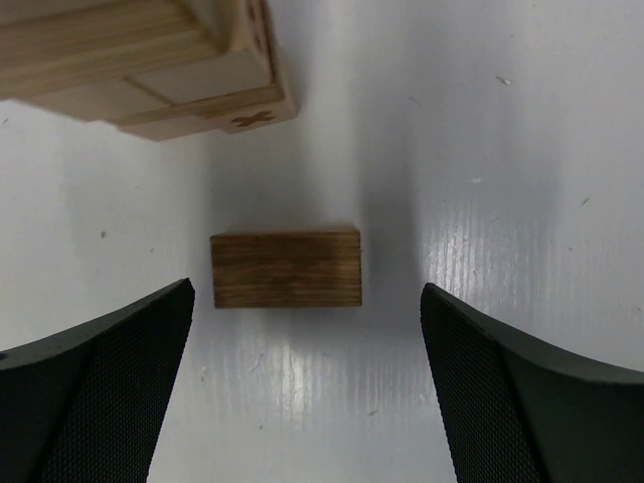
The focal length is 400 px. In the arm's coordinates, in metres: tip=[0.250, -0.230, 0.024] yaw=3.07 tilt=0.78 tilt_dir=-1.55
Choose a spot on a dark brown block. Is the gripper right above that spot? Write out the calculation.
Dark brown block: pixel (307, 269)
Spot straight below the gripper: (306, 287)
Gap right in the image ~ -0.001 m
Gap up in the image ~ 0.007 m
Image right, in the arm's axes = (cos(yaw), sin(yaw)) = (cos(3.07), sin(3.07)) = (-0.997, 0.072)
Image up, in the arm's axes = (-sin(yaw), cos(yaw)) = (-0.072, -0.997)
Move = gap right * image right + gap up * image up = -0.001 * (-0.997, 0.072) + 0.007 * (-0.072, -0.997) = (0.000, -0.007) m
Goal = tip + move = (0.250, -0.230) + (0.000, -0.007) = (0.250, -0.237) m
Length of the move = sqrt(0.000**2 + (-0.007)**2) = 0.007 m
Lined up (within 0.02 m)? 0.007 < 0.02, so yes
